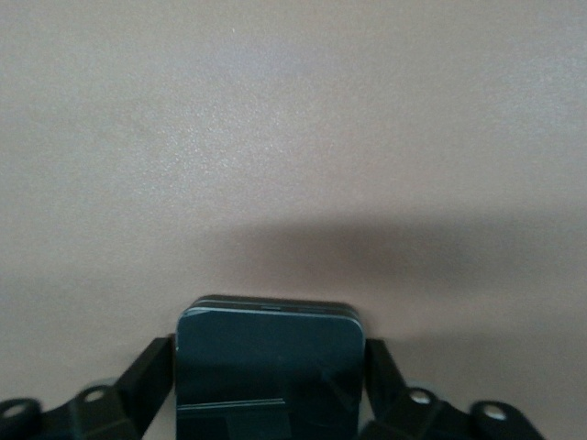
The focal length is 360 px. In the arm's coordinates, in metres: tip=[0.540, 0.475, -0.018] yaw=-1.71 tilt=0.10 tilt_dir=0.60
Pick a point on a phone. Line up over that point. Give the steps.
Phone: pixel (270, 368)
Going straight down, the gripper lands at: (272, 350)
Error right in the picture: about 0.003 m
Error up in the picture: about 0.005 m (as if seen from straight overhead; perspective puts the point's pixel below the landing spot)
Picture right, in the arm's axes = (cos(yaw), sin(yaw)) = (cos(-1.71), sin(-1.71)) = (-0.139, -0.990)
Picture up, in the arm's axes = (-sin(yaw), cos(yaw)) = (0.990, -0.139)
Move = error right * picture right + error up * picture up = 0.003 * (-0.139, -0.990) + 0.005 * (0.990, -0.139) = (0.005, -0.004) m
Goal = tip + move = (0.540, 0.475) + (0.005, -0.004) = (0.545, 0.471) m
Length of the move = sqrt(0.005^2 + (-0.004)^2) = 0.006 m
Already lined up (within 0.02 m)? 0.006 < 0.02, so yes
